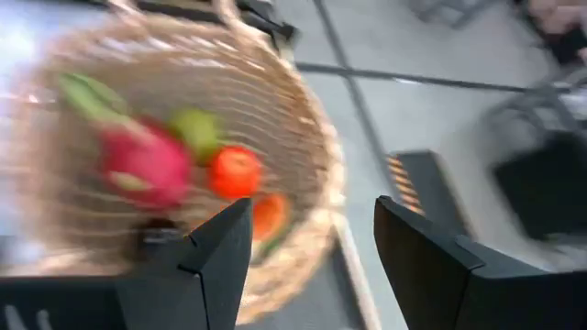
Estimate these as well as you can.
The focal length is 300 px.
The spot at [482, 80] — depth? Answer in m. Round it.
2.8
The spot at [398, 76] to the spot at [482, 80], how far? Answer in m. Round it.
1.2
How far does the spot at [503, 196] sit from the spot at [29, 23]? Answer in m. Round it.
2.6
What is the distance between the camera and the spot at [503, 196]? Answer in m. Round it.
2.2
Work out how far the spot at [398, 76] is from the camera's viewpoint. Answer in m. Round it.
2.2
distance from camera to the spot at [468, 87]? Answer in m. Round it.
2.7
